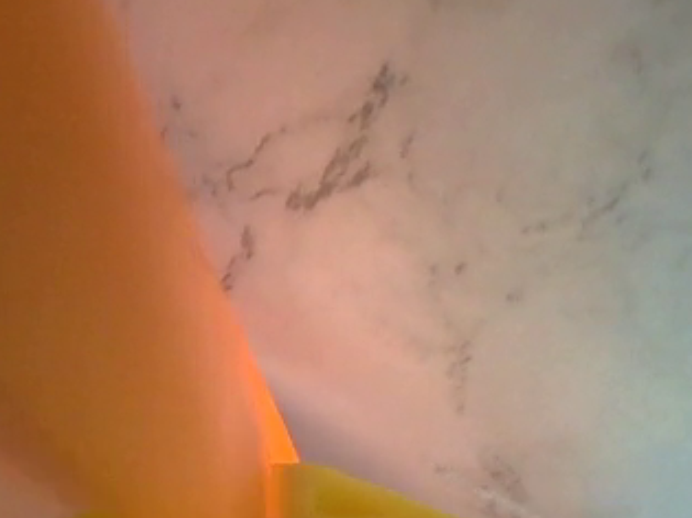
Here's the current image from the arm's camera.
**Question:** the depth at the spot at (141, 47), in mm? Roughly is fine. Tell me briefly.
**Answer:** It's 97 millimetres away.

**Question:** Work out how far the spot at (332, 62) is from the camera's viewpoint. [mm] Roughly is fine. Tell me briefly.
**Answer:** About 87 millimetres from the camera.

**Question:** Say the depth of the spot at (666, 227). [mm] Roughly is fine. Tell me briefly.
**Answer:** Looks like 86 millimetres.

